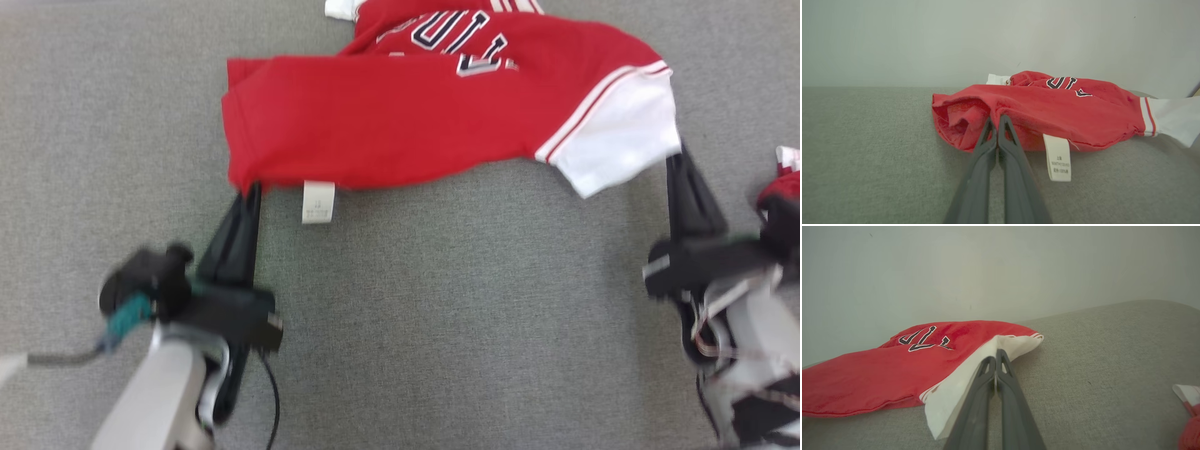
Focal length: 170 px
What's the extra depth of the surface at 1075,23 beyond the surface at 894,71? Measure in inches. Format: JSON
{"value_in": 4.0}
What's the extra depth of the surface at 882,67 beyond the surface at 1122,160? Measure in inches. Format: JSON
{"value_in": 6.5}
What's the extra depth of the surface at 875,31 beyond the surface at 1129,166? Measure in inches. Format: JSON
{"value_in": 5.1}
